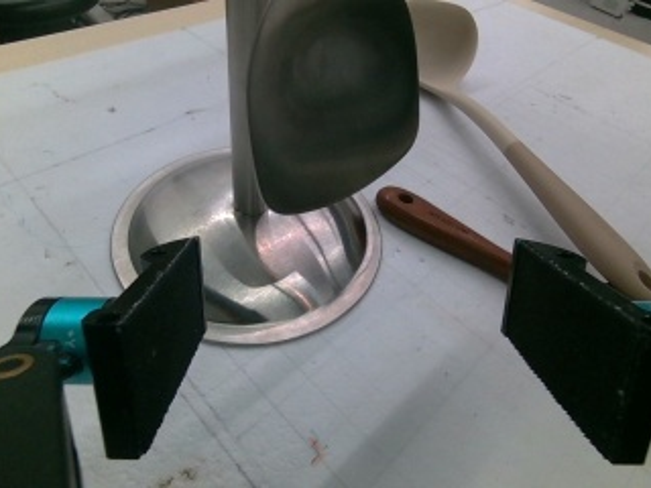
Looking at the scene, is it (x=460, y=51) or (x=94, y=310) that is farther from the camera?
(x=460, y=51)

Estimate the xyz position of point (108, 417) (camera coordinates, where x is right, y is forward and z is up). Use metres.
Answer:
(-0.035, 0.069, -0.028)

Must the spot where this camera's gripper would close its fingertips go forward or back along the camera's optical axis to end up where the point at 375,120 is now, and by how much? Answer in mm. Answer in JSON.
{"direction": "forward", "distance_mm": 64}

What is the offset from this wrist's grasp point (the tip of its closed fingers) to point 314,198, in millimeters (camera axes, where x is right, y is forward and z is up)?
(-11, 66, 26)

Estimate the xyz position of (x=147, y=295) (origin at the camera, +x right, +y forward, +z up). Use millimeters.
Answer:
(-31, 75, -9)

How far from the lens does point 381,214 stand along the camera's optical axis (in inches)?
10.72

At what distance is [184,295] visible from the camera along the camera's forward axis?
0.297 feet

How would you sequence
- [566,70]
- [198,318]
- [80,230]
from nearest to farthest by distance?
[198,318] → [80,230] → [566,70]

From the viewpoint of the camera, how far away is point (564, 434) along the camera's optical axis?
0.194 metres

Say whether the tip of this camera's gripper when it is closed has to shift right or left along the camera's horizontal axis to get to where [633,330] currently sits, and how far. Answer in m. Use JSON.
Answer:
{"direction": "right", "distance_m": 0.041}

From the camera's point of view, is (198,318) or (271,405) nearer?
(198,318)

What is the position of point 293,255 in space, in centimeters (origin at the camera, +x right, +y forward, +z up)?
(-1.7, 23.9, -0.6)

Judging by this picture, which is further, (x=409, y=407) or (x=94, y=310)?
(x=409, y=407)

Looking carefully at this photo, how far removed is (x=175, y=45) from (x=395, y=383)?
0.345m

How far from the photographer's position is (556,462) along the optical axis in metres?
0.186

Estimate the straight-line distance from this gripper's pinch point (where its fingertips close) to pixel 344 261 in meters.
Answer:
0.127

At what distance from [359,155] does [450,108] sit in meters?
0.222

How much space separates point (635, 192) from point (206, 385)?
0.320m

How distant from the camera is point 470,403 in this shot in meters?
0.198

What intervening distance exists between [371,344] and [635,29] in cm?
289.4

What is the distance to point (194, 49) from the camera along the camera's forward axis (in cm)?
38.5

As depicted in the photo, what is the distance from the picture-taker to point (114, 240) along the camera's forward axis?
23.0 centimetres

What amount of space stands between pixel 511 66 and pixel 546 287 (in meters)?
0.419

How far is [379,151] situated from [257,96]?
56mm

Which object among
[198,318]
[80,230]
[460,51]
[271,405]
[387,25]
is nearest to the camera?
[198,318]

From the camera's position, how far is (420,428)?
0.188 m

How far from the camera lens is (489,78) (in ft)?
1.365
